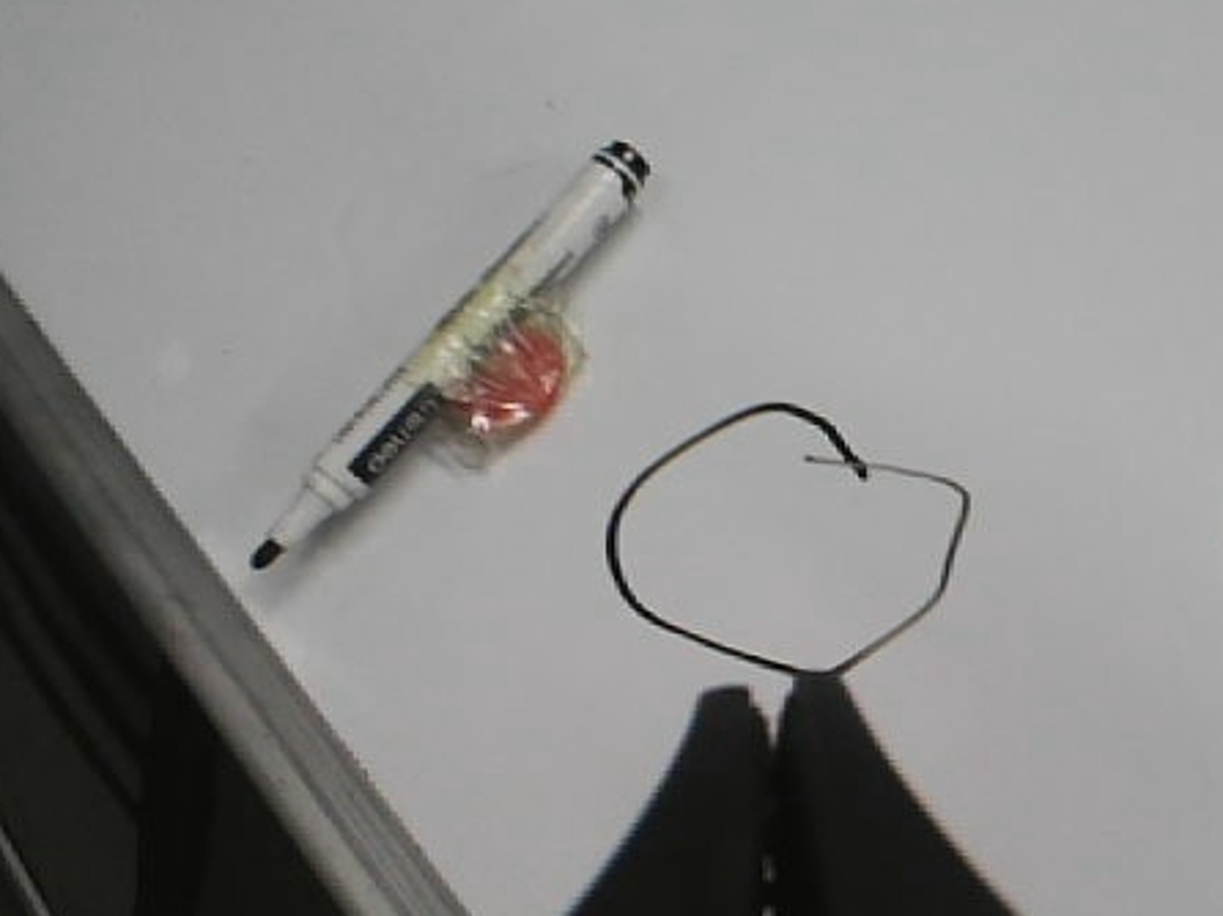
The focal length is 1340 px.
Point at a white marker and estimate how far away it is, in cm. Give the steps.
Position in the image: (596, 198)
Opposite edges: (254, 566), (640, 154)
Size in the image = √((640 - 254)² + (566 - 154)²) = 565 px
Physical size ≈ 14.2 cm
Distance = focal length · physical size / size in the image = 1340 · 14.2 / 565 = 33.7 cm
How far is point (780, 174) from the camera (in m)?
0.36
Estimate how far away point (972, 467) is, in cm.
31.8
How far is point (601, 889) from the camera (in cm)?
8.1
